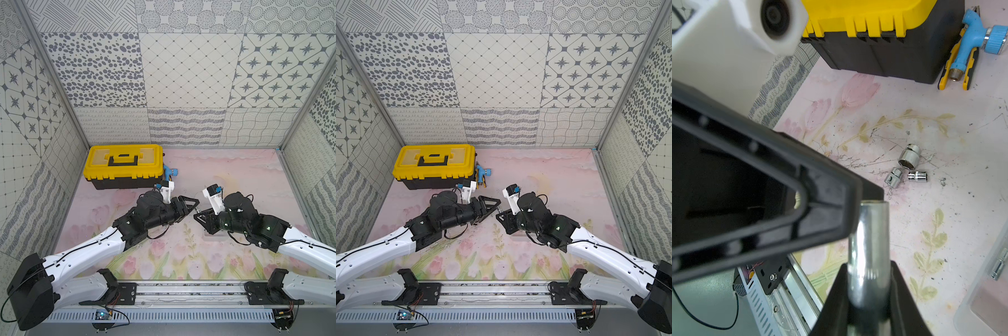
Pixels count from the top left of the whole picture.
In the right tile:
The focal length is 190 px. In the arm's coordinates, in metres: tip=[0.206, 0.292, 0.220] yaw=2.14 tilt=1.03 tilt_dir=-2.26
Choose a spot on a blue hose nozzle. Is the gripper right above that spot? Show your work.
Blue hose nozzle: pixel (974, 40)
Spot straight below the gripper: (935, 272)
Gap right in the picture ≈ 0.123 m
Gap up in the picture ≈ 0.325 m
Picture right, in the arm's axes = (cos(yaw), sin(yaw)) = (cos(2.14), sin(2.14)) = (-0.539, 0.842)
Picture up, in the arm's axes = (-sin(yaw), cos(yaw)) = (-0.842, -0.539)
Move = gap right · picture right + gap up · picture up = 0.123 · (-0.539, 0.842) + 0.325 · (-0.842, -0.539) = (-0.340, -0.072) m
Goal = tip + move = (0.206, 0.292) + (-0.340, -0.072) = (-0.134, 0.220) m
Length of the move = √((-0.340)² + (-0.072)²) = 0.348 m
Lined up (within 0.02 m)? 0.348 ≥ 0.02, so no
